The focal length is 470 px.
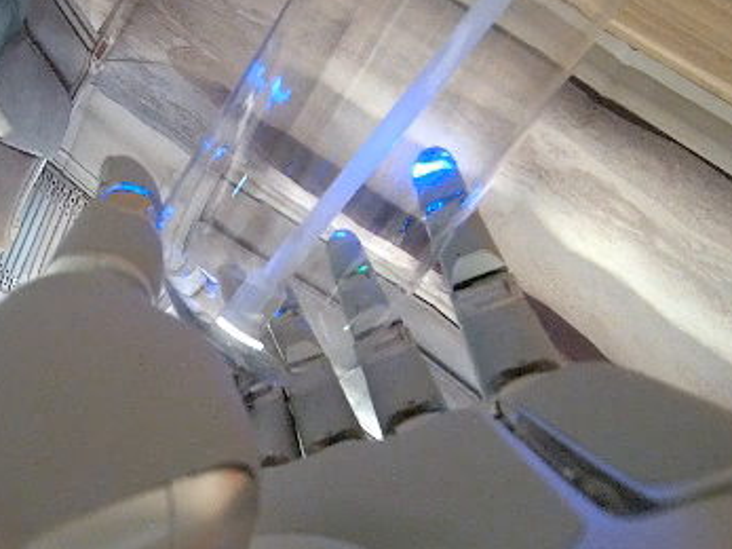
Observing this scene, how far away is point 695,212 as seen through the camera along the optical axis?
1.617 feet

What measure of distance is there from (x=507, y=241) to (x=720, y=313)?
7.28 inches

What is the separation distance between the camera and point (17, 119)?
54.0 cm

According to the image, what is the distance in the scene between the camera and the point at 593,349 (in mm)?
521

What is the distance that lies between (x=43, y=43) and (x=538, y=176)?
58.4 centimetres

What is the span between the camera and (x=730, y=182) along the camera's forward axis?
49.3cm

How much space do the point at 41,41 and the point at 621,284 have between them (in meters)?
0.693

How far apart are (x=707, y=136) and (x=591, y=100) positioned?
99mm

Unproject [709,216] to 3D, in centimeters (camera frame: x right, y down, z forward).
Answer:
(28.7, -4.1, 49.3)

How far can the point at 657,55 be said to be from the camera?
49.5 cm

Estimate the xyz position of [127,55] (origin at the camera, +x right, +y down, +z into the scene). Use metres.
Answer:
(-0.276, -0.232, 0.518)

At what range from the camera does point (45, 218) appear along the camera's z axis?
53.8 centimetres

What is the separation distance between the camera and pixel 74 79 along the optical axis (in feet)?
1.725

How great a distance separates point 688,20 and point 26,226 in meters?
0.698

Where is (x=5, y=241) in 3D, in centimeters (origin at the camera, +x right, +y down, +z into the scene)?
(-48.5, -4.5, 54.9)

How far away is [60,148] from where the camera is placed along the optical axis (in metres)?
0.535

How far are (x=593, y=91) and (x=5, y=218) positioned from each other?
2.233ft

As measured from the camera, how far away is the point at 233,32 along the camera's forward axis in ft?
1.665
